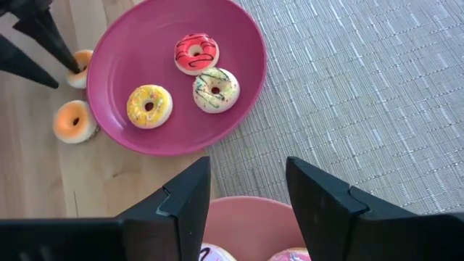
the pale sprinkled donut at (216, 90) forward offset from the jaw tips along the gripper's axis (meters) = 0.15
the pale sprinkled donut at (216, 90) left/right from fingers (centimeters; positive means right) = -3
